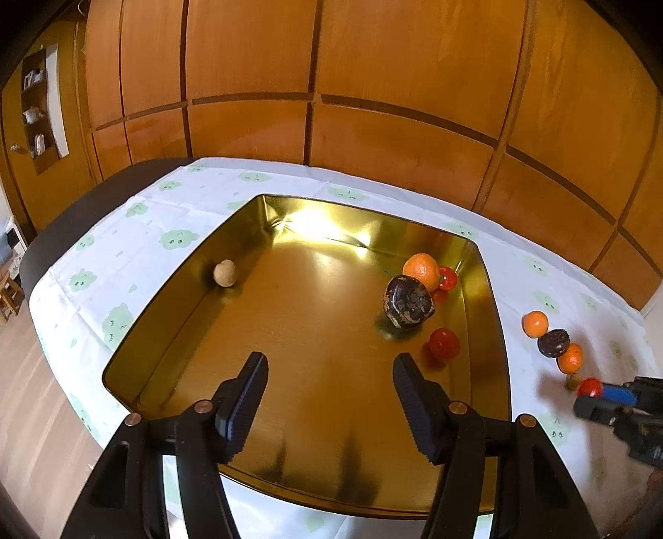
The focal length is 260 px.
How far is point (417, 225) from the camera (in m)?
0.276
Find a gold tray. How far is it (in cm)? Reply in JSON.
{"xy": [330, 442], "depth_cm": 16.1}
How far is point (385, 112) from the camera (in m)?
0.394
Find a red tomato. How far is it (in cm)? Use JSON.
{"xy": [443, 343], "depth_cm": 19.9}
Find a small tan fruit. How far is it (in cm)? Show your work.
Location: (226, 270)
Edge pixels: (225, 259), (225, 287)
Span in pixels = 287 - 259 = 28 px
Actual span ≈ 2.8 cm
Distance from the camera = focal length * actual span / span in pixels = 260 * 2.8 / 28 = 26.0 cm
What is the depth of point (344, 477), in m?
0.143
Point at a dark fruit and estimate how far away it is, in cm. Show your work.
Location: (408, 306)
Edge pixels: (392, 279), (420, 323)
Span in pixels = sqrt((420 - 392)^2 + (323 - 279)^2) = 52 px
Actual span ≈ 4.7 cm
Distance from the camera = focal length * actual span / span in pixels = 260 * 4.7 / 52 = 23.5 cm
